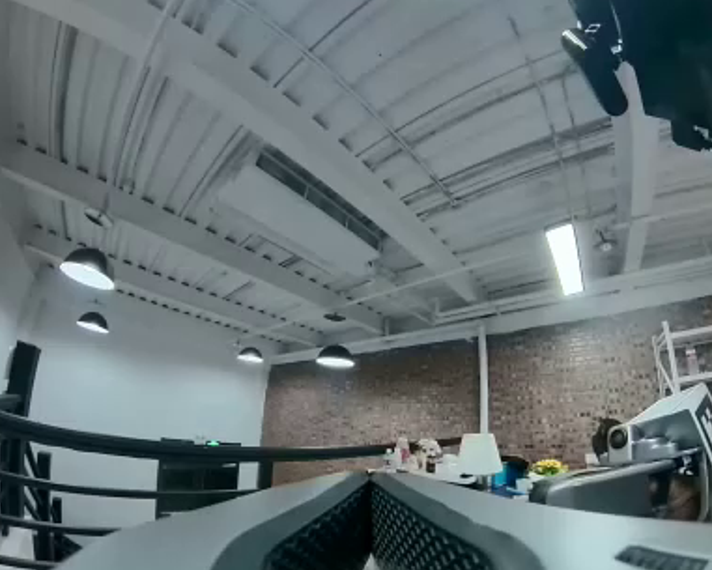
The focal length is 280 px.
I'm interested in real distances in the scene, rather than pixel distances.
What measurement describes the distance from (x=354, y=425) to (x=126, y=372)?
179.77 inches

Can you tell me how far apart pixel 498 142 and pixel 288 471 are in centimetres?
679.3

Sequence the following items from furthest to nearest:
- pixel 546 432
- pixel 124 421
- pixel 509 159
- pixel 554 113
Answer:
pixel 124 421, pixel 546 432, pixel 509 159, pixel 554 113

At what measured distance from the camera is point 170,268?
400.0cm

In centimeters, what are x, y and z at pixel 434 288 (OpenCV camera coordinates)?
(117.2, 4.3, 414.1)

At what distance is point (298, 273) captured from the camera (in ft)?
13.36

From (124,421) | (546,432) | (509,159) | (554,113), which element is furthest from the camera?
(124,421)

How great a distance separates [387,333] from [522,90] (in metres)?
4.48

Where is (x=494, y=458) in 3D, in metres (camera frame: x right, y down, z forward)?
(0.630, 0.786, 1.055)

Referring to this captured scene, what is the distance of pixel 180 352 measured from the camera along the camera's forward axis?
549.1 cm

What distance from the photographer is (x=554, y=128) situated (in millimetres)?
1616

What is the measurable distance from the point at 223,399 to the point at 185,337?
1660mm

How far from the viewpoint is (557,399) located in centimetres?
289.5

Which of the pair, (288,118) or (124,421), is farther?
(124,421)

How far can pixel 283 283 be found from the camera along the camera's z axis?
3874 millimetres

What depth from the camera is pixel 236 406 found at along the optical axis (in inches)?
242.60

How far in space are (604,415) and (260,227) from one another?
14.232 feet

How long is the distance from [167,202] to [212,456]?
100.20 inches

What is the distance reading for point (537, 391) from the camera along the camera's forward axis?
312.0cm

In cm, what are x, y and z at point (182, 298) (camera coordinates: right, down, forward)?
(-297.7, 16.7, 448.4)

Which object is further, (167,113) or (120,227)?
(120,227)

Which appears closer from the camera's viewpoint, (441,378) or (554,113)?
(554,113)

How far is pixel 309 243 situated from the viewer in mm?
2763
